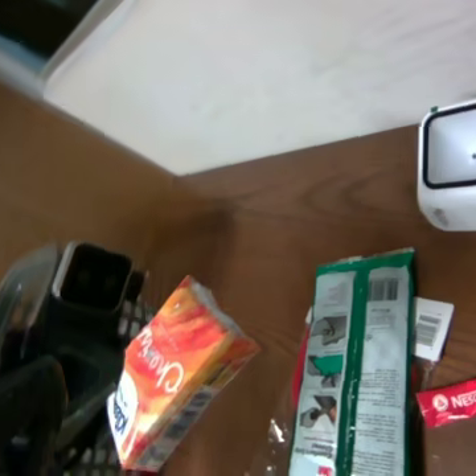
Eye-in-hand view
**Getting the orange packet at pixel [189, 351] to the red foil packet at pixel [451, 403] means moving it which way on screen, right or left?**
right

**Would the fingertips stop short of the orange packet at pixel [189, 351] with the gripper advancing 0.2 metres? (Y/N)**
N

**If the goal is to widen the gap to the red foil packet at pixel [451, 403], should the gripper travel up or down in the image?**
up

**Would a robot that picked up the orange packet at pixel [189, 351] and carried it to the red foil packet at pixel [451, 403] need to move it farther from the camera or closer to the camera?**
farther

